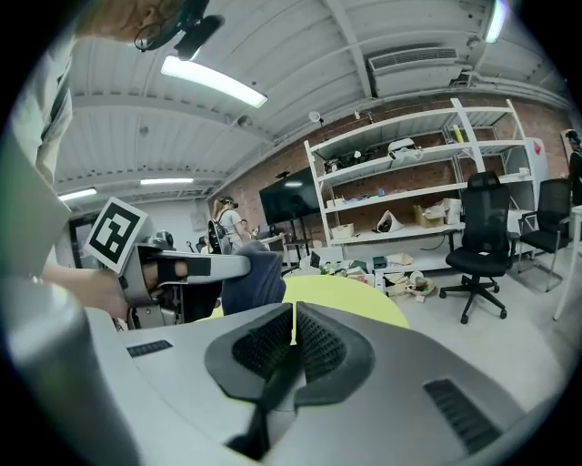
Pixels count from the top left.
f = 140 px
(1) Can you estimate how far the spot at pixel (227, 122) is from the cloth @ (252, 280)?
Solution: 9 feet
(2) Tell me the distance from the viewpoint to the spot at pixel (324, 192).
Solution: 8 feet
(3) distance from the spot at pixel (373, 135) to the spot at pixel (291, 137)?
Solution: 5 feet
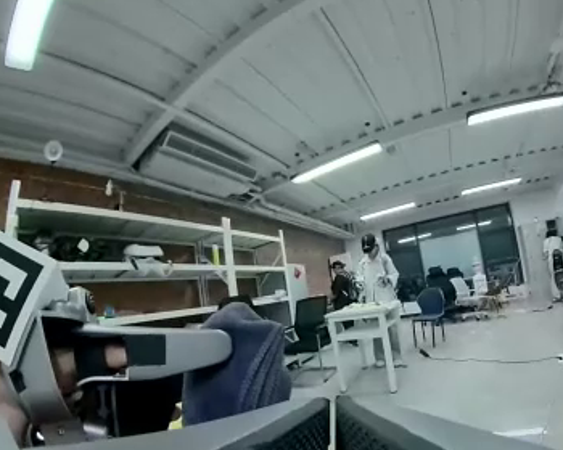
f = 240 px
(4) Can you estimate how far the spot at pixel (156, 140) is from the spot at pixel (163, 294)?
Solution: 6 feet
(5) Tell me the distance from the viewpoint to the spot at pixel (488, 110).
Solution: 7 feet
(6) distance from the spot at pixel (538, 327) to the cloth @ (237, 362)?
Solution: 14 feet
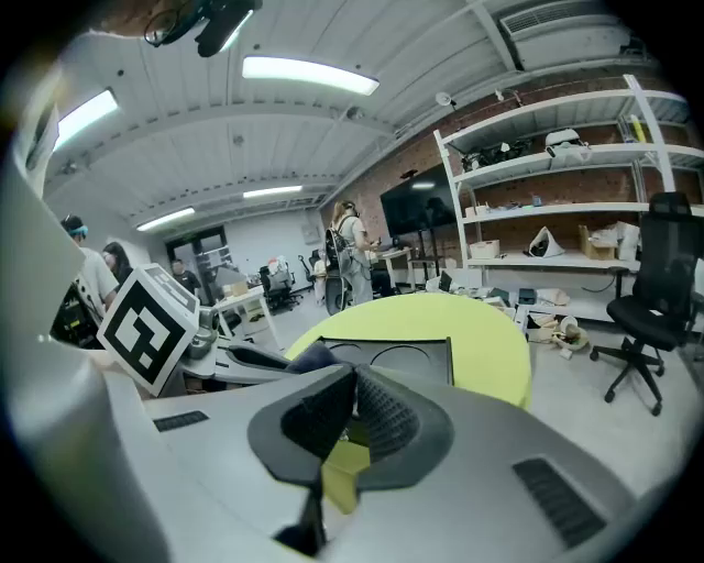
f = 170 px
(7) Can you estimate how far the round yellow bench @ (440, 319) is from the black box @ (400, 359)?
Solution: 1 foot
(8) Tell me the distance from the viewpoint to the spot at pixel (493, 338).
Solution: 1 foot
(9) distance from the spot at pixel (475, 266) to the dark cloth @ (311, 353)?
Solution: 8 feet
